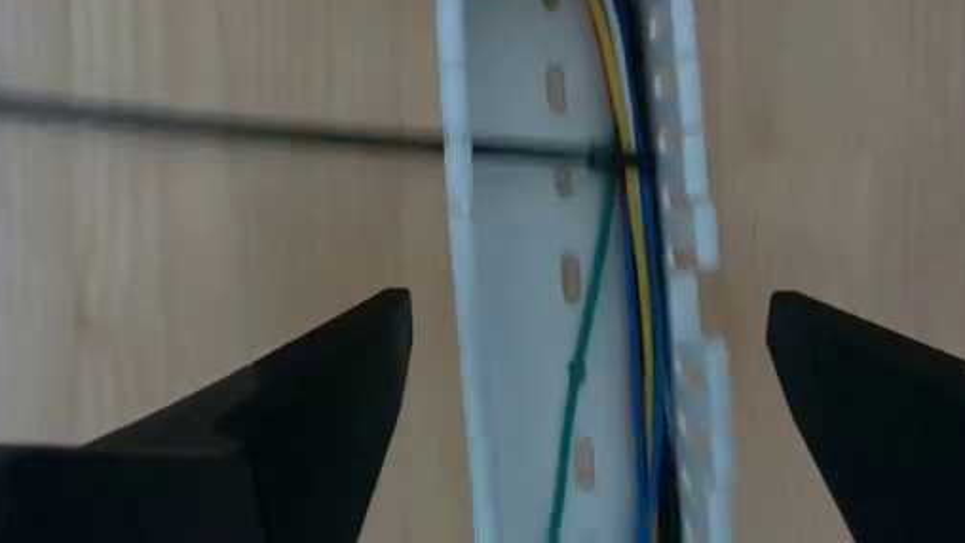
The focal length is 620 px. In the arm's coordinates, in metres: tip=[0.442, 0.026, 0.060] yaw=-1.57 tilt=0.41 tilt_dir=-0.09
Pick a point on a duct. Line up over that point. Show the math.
Duct: pixel (494, 202)
Going straight down, the gripper lands at: (569, 291)
Offset right in the picture ≈ -0.020 m
Offset up in the picture ≈ 0.024 m
Picture right, in the arm's axes = (cos(yaw), sin(yaw)) = (cos(-1.57), sin(-1.57)) = (0.001, -1.000)
Picture up, in the arm's axes = (-sin(yaw), cos(yaw)) = (1.000, 0.001)
Move = offset right × picture right + offset up × picture up = -0.020 × (0.001, -1.000) + 0.024 × (1.000, 0.001) = (0.024, 0.020) m
New position = tip + move = (0.442, 0.026) + (0.024, 0.020) = (0.466, 0.046) m
Distance to move = √(0.024² + 0.020²) = 0.031 m
Lined up to begin with (within 0.02 m)? 0.031 ≥ 0.02, so no
